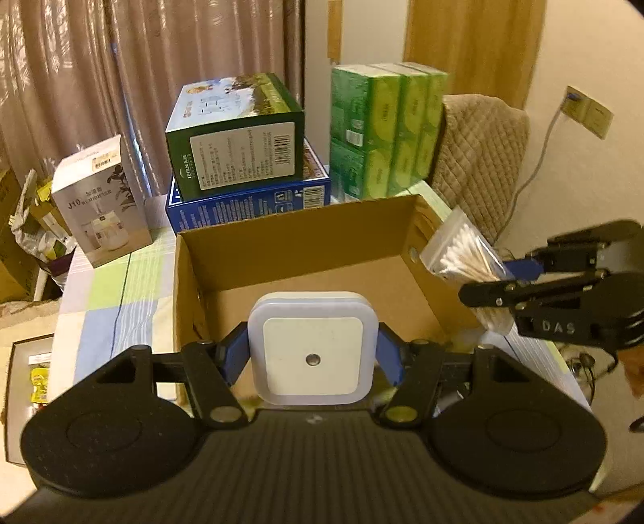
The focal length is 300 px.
which of the spot at pixel (77, 375) and the spot at pixel (301, 28) does the camera see from farther away
(a) the spot at pixel (301, 28) (b) the spot at pixel (77, 375)
(a) the spot at pixel (301, 28)
which of the spot at pixel (190, 370) and the spot at pixel (95, 164) does the camera see from farther away
(a) the spot at pixel (95, 164) (b) the spot at pixel (190, 370)
(a) the spot at pixel (95, 164)
which of the spot at pixel (163, 335) and the spot at pixel (447, 171) does the camera see from farther away
(a) the spot at pixel (163, 335) (b) the spot at pixel (447, 171)
(b) the spot at pixel (447, 171)
If you stretched a string from the spot at pixel (301, 28) straight to the spot at pixel (447, 171), how long would it be?
(a) 62.2 cm (b) 93.1 cm (c) 139.2 cm (d) 41.6 cm
(b) 93.1 cm
